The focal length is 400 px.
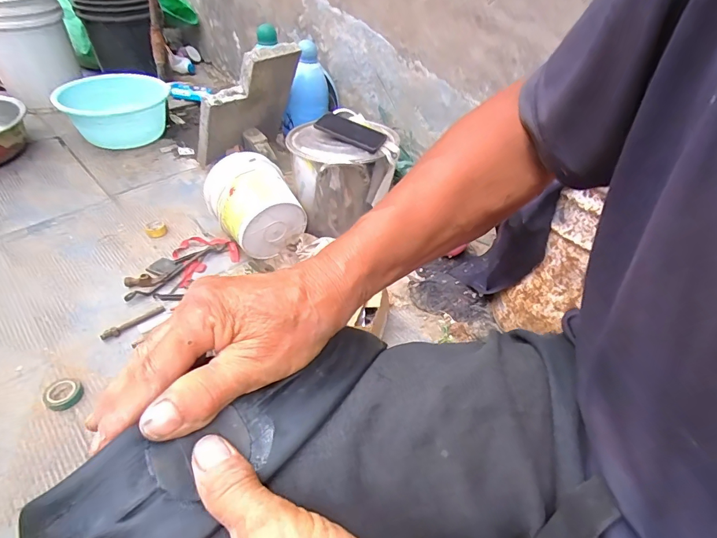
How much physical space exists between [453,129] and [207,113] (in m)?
0.974

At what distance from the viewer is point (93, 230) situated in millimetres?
1012

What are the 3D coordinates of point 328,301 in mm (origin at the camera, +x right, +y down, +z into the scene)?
(-17, 18, 228)

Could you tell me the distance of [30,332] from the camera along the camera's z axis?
801 mm

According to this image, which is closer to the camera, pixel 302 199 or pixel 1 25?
pixel 302 199

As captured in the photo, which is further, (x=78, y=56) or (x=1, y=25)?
(x=78, y=56)

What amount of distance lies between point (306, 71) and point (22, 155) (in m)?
0.863

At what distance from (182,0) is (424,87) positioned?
1.171 metres

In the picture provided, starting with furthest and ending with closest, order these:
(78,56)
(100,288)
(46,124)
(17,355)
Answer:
(78,56), (46,124), (100,288), (17,355)

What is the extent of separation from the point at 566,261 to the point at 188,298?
2.159ft

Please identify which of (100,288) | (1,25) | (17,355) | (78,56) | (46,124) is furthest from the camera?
(78,56)

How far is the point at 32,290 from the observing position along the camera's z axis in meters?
0.873

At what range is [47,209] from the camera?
104.8 cm

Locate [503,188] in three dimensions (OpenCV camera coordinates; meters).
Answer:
(0.105, -0.058, 0.291)

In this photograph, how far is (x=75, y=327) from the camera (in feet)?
2.687

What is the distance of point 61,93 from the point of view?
1156mm

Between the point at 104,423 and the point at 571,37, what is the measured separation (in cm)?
35.0

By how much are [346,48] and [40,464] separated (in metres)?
1.270

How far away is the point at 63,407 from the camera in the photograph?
692 millimetres

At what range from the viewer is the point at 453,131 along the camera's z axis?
0.309m

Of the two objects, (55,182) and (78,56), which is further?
(78,56)

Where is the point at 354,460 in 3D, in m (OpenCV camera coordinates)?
(-0.002, 0.102, 0.216)

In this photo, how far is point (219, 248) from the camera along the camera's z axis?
1027 mm
